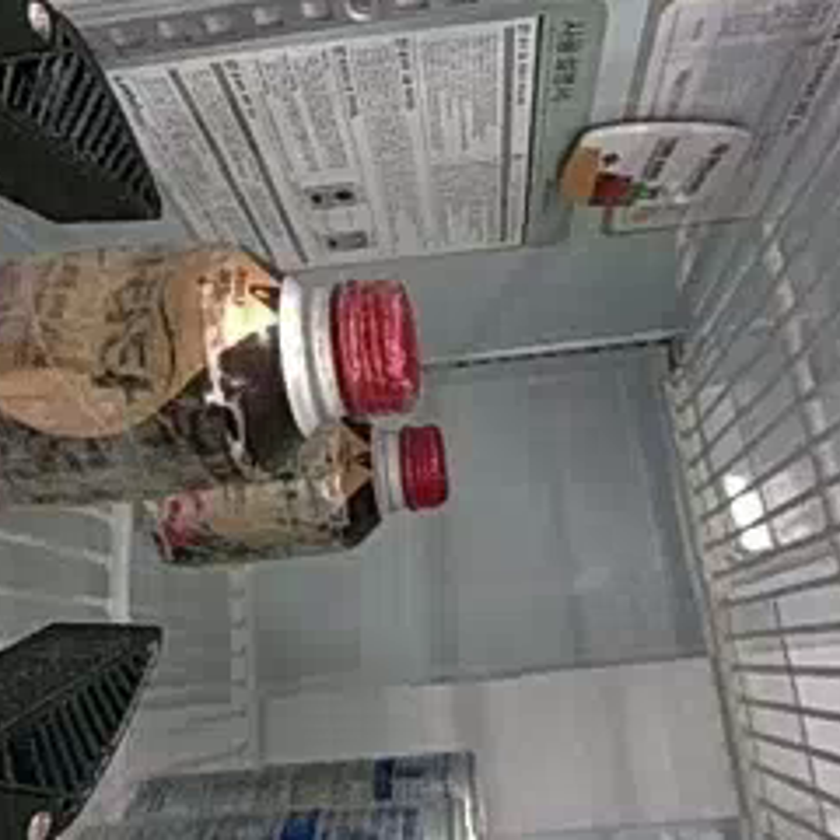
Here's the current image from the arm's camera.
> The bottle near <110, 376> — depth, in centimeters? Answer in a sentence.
It's 17.7 cm away.
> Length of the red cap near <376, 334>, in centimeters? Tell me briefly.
Probably 3.3 cm.
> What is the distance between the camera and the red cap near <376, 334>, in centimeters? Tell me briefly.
Around 18.2 cm.
